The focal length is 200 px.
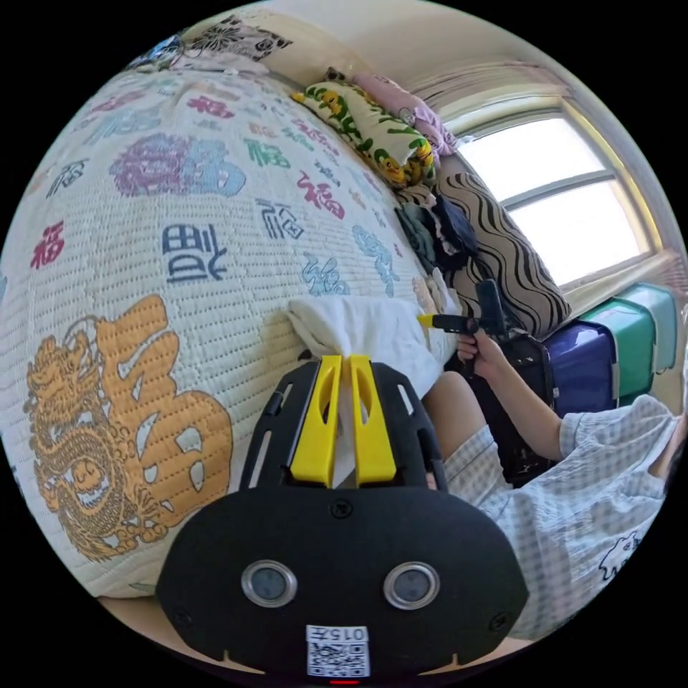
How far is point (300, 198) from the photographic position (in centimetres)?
30.1

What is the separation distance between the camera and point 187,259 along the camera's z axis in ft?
0.489

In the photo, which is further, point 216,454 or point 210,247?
point 210,247

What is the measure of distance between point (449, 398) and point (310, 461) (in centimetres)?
56.1

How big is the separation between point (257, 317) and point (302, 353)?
0.216 ft

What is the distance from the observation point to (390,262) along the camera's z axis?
50.7cm

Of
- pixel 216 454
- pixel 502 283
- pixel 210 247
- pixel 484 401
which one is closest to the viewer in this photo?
pixel 216 454

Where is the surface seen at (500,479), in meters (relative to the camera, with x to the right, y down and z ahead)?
(0.344, 0.287, 0.313)

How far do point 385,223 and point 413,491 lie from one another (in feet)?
2.438

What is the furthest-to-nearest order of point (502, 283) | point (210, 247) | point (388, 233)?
point (502, 283) → point (388, 233) → point (210, 247)

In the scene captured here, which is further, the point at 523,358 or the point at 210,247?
the point at 523,358

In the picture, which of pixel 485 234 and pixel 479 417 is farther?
pixel 485 234

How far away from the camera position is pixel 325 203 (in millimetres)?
355

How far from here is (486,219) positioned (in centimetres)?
85.9

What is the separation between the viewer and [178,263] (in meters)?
0.142

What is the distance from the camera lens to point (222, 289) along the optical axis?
0.175 m

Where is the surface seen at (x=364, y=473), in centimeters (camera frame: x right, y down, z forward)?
(0.6, 4.1, 6.0)

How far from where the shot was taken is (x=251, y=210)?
0.218m

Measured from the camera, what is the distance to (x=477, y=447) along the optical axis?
38.2 centimetres

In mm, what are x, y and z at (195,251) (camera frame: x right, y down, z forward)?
(-154, -101, 156)

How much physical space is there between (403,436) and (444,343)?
0.699 m

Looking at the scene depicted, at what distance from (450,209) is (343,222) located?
2.271ft

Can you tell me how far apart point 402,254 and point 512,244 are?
0.833 meters
